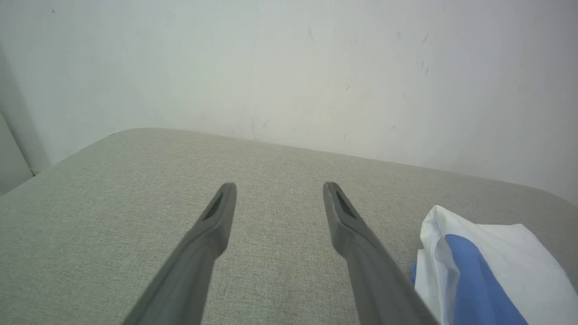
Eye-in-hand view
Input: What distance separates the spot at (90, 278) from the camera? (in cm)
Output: It's 18.7 cm away.
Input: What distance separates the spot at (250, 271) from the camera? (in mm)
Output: It's about 207 mm away.
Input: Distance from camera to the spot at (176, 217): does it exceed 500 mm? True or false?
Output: false
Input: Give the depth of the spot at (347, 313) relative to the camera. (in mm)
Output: I'd estimate 188 mm.
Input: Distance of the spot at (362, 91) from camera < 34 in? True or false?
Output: true
